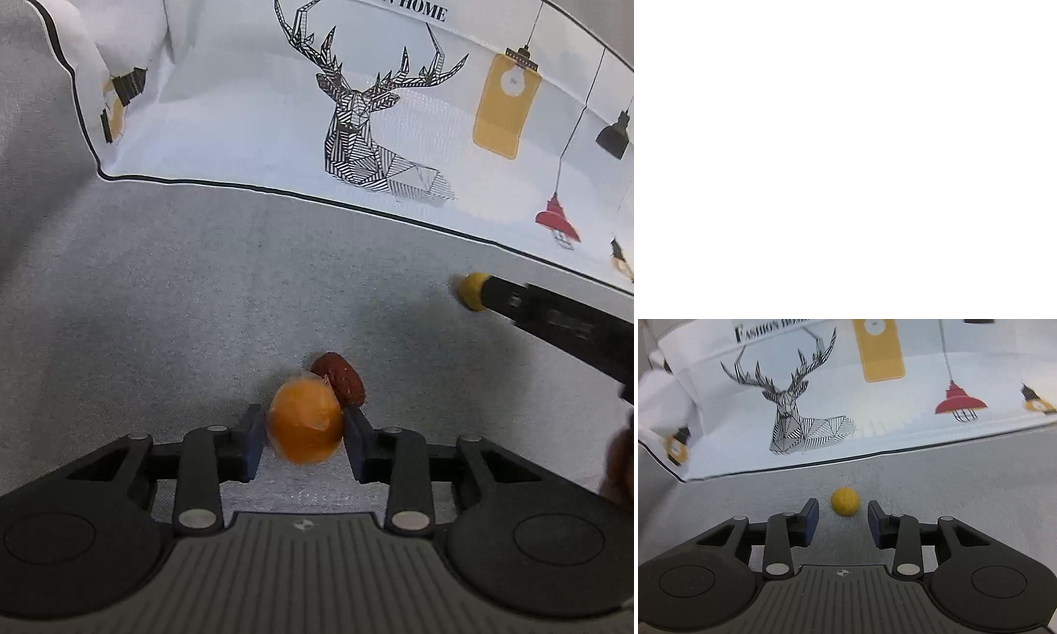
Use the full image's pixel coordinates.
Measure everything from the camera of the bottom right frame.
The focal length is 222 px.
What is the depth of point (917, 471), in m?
0.224
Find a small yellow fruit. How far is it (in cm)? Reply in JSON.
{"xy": [846, 501], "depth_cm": 19.9}
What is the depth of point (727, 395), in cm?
33.0
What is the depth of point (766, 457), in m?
0.294
